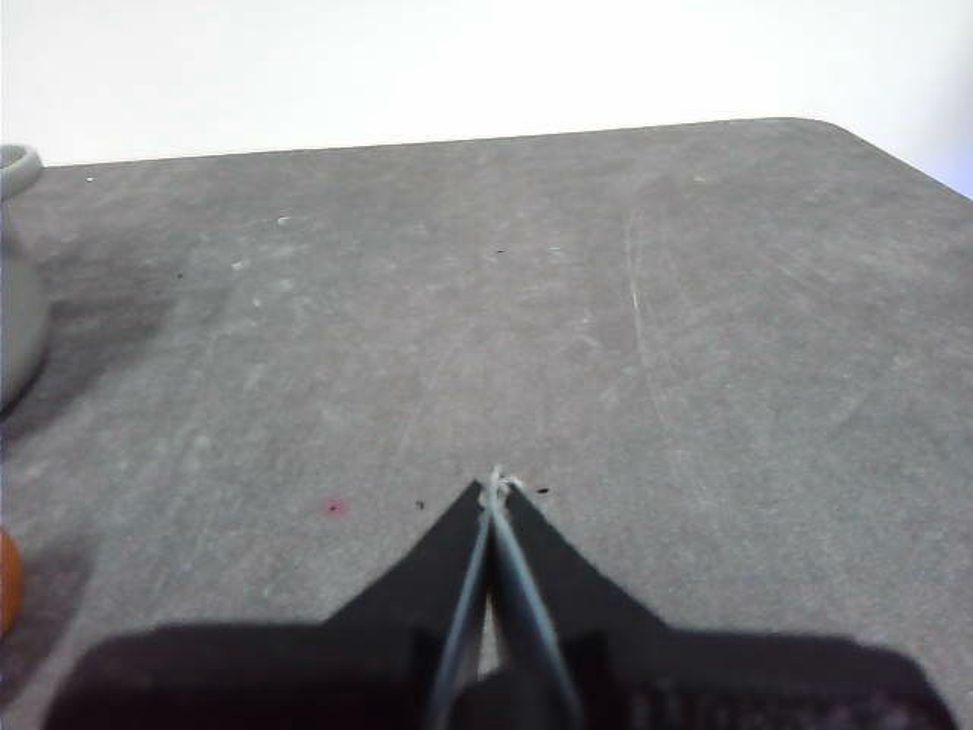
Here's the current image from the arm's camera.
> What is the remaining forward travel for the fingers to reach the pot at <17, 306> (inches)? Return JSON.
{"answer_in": 8.6}
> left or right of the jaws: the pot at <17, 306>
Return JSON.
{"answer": "left"}
